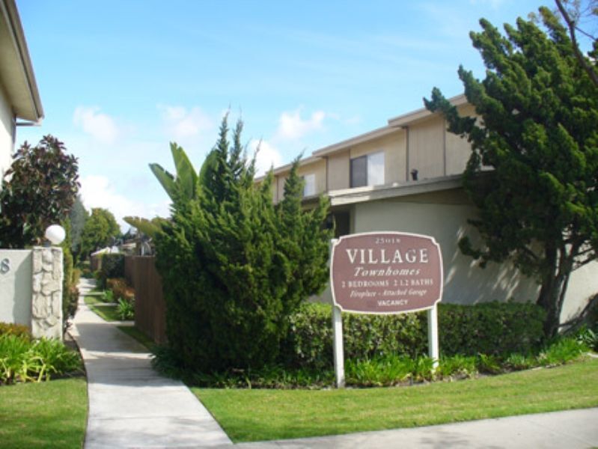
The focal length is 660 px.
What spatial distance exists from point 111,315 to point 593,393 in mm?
15839

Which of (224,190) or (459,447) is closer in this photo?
(459,447)

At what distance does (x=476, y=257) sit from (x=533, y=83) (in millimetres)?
3587

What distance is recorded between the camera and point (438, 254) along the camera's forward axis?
35.1ft

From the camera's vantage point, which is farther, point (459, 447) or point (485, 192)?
point (485, 192)

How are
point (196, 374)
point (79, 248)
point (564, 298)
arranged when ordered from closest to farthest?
point (196, 374) → point (564, 298) → point (79, 248)

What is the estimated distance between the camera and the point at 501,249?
42.8 feet

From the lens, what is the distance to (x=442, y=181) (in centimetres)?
1348

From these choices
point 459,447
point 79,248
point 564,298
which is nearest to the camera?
point 459,447

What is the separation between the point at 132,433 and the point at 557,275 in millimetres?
9559

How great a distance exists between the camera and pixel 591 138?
12094 millimetres

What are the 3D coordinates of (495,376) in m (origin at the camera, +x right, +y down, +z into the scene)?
(3.22, 2.49, 10.77)

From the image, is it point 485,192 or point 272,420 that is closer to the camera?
point 272,420

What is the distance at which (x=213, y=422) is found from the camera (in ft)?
24.2

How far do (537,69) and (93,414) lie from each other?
10208mm

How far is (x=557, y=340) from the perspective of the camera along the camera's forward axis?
1284 cm

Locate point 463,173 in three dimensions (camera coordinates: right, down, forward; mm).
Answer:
(3331, -1037, 13258)

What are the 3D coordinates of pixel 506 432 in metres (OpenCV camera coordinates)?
(2.21, 2.21, 6.97)

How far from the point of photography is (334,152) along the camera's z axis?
21.1 m

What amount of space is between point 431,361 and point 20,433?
19.9 feet

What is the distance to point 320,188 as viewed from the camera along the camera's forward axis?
2316 centimetres

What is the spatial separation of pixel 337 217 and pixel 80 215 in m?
32.4

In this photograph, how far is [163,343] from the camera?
12.9m
